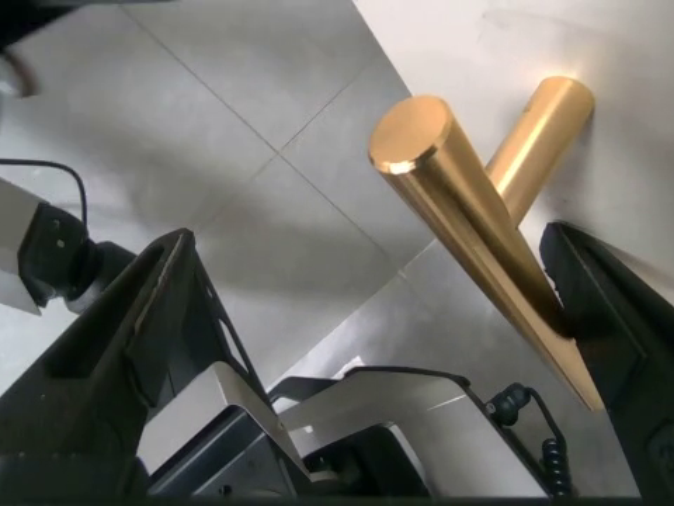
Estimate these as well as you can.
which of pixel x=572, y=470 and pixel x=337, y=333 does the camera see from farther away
pixel x=337, y=333

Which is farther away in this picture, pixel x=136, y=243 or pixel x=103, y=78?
pixel x=136, y=243

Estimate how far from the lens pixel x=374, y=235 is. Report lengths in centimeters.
approx. 84.8 cm

